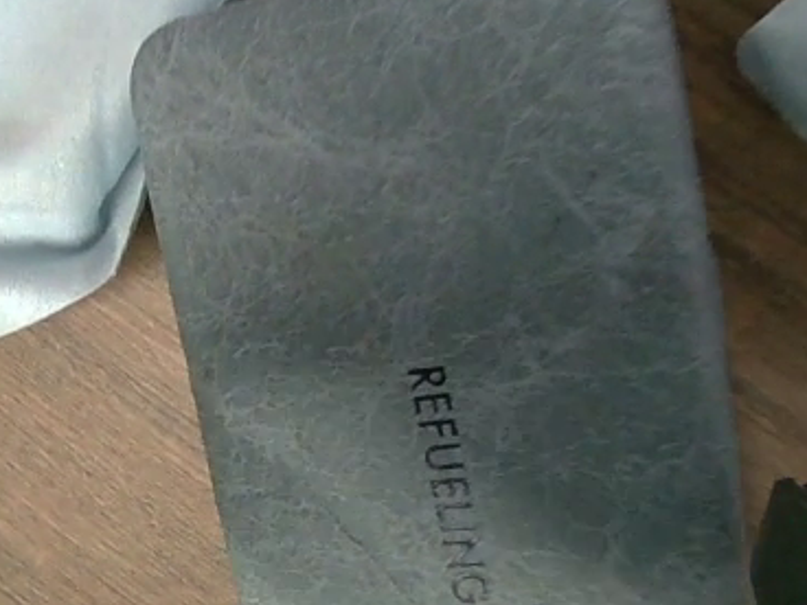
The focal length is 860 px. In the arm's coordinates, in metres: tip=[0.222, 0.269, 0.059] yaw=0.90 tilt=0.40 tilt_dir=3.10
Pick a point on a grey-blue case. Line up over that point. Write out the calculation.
Grey-blue case: pixel (465, 380)
Going straight down, the gripper lands at: (388, 488)
Error right in the picture ≈ 0.010 m
Error up in the picture ≈ 0.015 m
Picture right, in the arm's axes = (cos(yaw), sin(yaw)) = (cos(0.90), sin(0.90)) = (0.622, 0.783)
Picture up, in the arm's axes = (-sin(yaw), cos(yaw)) = (-0.783, 0.622)
Move = error right · picture right + error up · picture up = 0.010 · (0.622, 0.783) + 0.015 · (-0.783, 0.622) = (-0.006, 0.017) m
Target = tip + move = (0.222, 0.269) + (-0.006, 0.017) = (0.216, 0.286) m
Distance to move = √((-0.006)² + 0.017²) = 0.018 m
Lined up already (within 0.02 m)? 0.018 < 0.02, so yes
